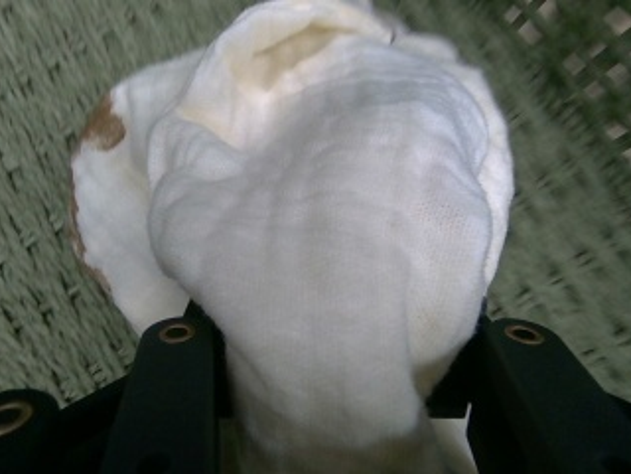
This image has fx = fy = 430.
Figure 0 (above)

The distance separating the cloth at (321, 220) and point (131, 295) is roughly 59 millimeters.
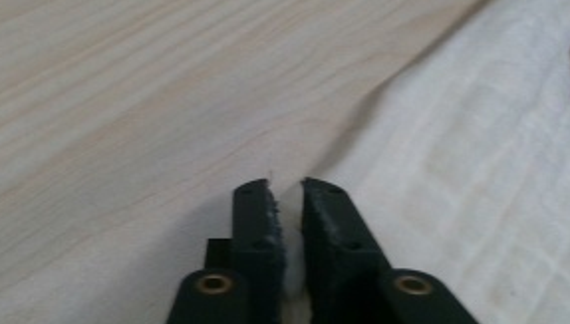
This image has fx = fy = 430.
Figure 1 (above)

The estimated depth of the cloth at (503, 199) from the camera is 130 millimeters.
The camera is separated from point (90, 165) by 117 millimeters.
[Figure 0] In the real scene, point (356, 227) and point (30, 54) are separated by 144 millimeters, point to point.
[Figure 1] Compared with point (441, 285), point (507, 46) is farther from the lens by 87 millimeters.
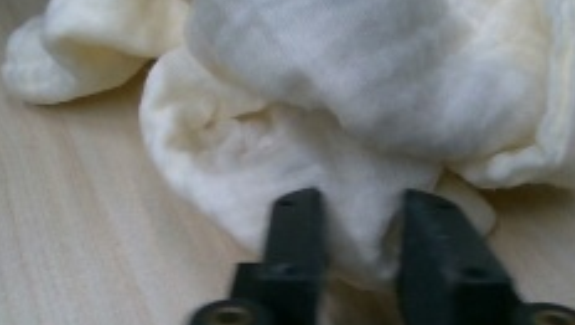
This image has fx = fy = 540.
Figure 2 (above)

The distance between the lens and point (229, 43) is 90 millimeters.
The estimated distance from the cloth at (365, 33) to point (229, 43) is 22 millimeters.
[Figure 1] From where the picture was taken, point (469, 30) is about 159 millimeters away.
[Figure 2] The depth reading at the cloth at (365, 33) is 83 millimeters.
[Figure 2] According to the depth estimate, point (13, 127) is 162 millimeters from the camera.
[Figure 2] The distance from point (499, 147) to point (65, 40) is 97 millimeters.
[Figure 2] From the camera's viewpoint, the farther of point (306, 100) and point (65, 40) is point (65, 40).
